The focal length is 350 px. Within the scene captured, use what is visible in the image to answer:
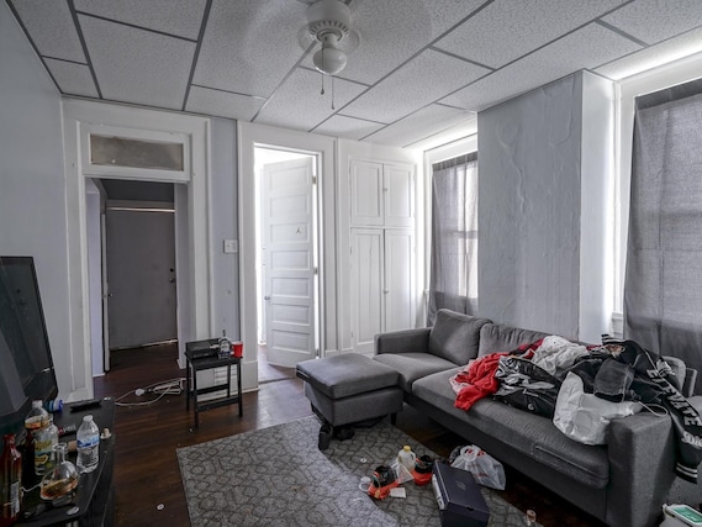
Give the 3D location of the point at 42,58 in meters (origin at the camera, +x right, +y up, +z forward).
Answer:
(-2.00, 1.33, 2.16)

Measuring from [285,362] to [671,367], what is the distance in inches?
135

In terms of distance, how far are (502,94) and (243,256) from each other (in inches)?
107

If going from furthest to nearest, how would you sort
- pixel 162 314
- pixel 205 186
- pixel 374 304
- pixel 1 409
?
1. pixel 162 314
2. pixel 374 304
3. pixel 205 186
4. pixel 1 409

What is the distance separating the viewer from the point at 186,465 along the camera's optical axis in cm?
217

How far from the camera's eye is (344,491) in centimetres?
195

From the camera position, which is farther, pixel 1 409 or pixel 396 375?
pixel 396 375

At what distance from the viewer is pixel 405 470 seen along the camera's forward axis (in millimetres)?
2057

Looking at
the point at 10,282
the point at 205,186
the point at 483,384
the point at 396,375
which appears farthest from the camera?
the point at 205,186

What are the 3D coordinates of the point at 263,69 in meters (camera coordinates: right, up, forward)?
(-0.62, 1.36, 2.41)

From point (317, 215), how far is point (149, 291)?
3.05 m

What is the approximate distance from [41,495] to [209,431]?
165 cm

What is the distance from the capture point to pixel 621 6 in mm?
1863

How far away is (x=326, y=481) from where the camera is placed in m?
2.03

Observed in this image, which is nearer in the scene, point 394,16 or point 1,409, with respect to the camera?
point 1,409

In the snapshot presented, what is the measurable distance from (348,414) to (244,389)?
56.2 inches

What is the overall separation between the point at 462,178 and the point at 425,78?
1.55 m

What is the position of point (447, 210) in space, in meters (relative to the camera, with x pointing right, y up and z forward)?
(1.12, 0.62, 4.12)

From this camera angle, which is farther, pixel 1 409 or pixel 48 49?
pixel 48 49

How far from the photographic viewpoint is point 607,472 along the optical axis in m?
1.59

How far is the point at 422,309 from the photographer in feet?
15.3

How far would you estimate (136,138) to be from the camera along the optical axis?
9.81 feet

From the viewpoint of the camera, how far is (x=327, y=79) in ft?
8.52
